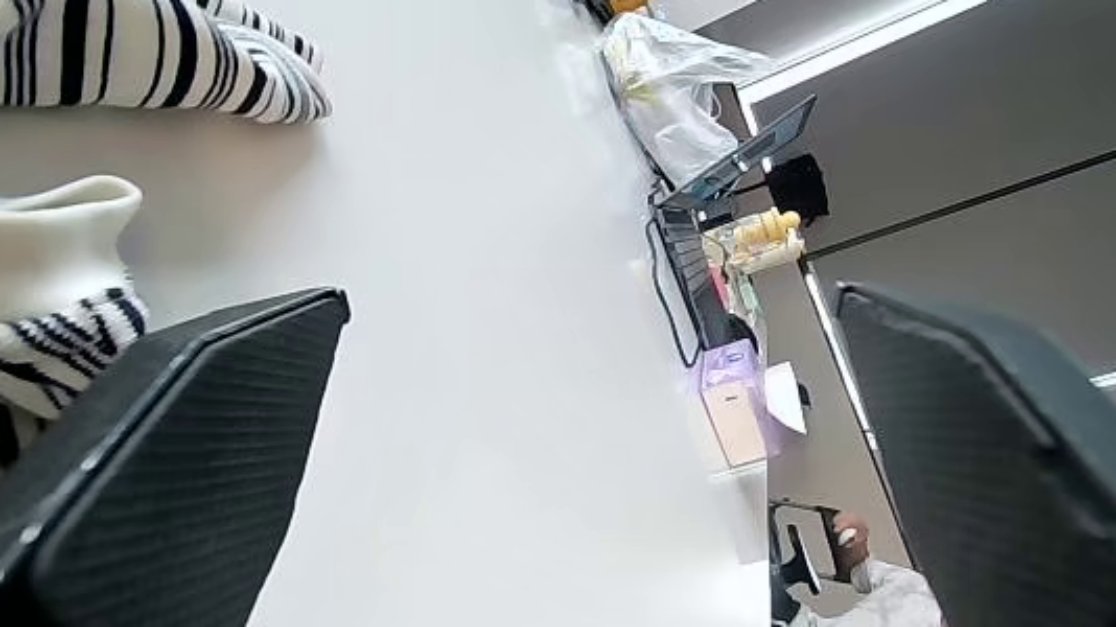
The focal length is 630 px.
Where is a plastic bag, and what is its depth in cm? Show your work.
Pixel: (665, 67)
Edge pixels: (652, 156), (693, 33)
Size in the image = √((693 − 652)² + (156 − 33)²) = 130 px
Actual size ≈ 17.7 cm
Distance from the camera = focal length × actual size ÷ size in the image = 630 × 17.7 ÷ 130 = 85.8 cm
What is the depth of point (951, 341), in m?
0.07
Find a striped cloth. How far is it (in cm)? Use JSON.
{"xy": [5, 373], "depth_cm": 10.1}
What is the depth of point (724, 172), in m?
0.89
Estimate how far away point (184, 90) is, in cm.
15.8
